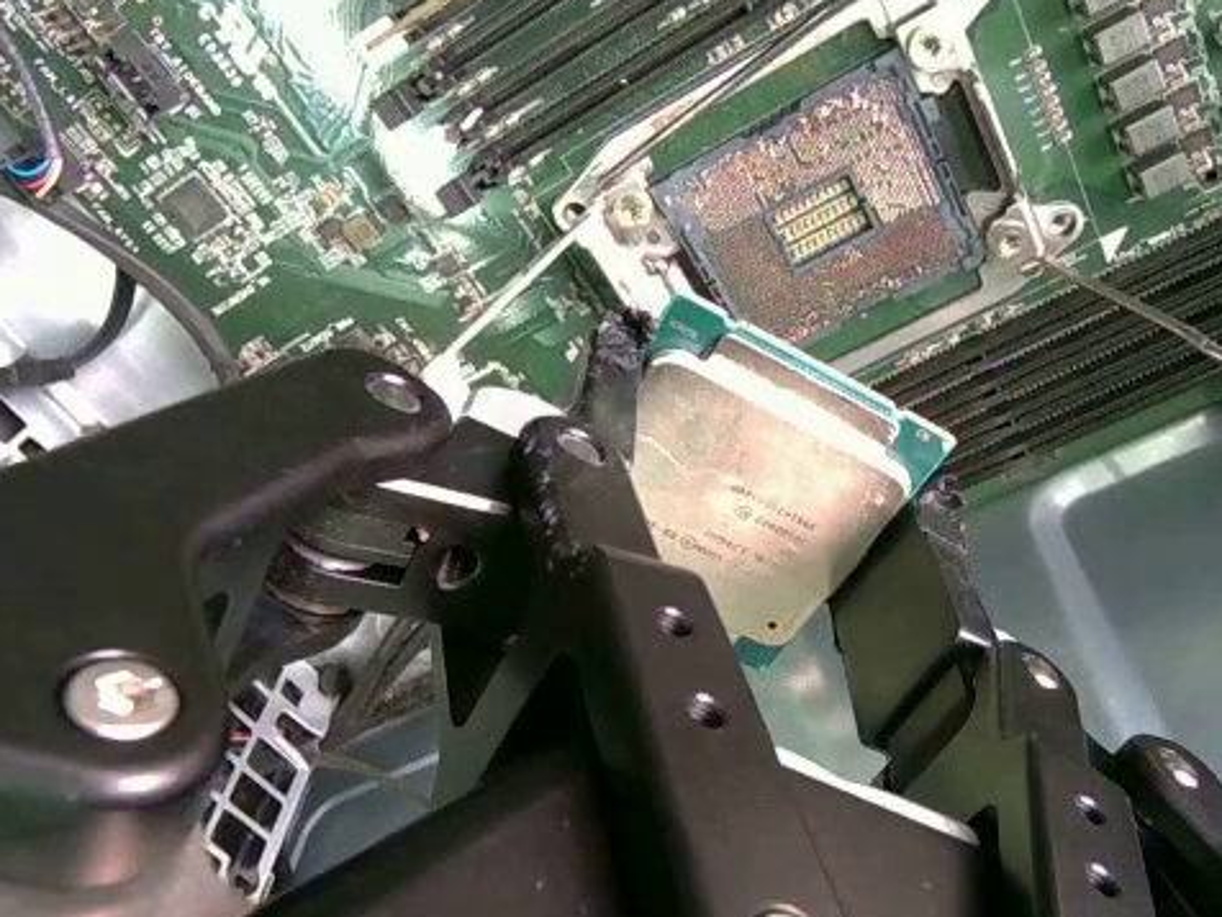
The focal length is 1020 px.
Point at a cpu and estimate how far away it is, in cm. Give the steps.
Location: (771, 486)
Edges: (638, 421), (866, 548)
Size in the image = √((866 - 638)² + (548 - 421)²) = 261 px
True size ≈ 3.9 cm
Depth = focal length × true size / size in the image = 1020 × 3.9 / 261 = 15.2 cm
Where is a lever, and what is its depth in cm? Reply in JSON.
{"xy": [1169, 324], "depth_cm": 19.8}
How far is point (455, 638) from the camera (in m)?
0.12
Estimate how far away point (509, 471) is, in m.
0.12
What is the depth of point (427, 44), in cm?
20.6
